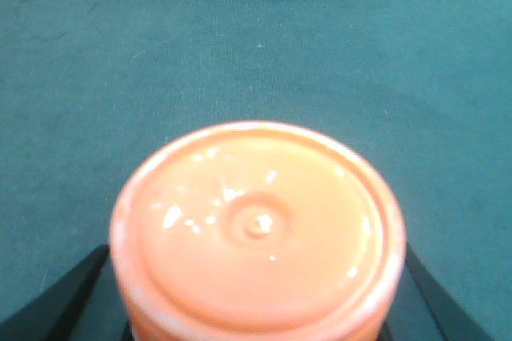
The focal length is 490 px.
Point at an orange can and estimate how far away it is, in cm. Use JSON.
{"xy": [257, 234], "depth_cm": 8.4}
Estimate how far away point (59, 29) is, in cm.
64.8
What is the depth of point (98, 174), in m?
0.491
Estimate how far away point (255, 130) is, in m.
0.100
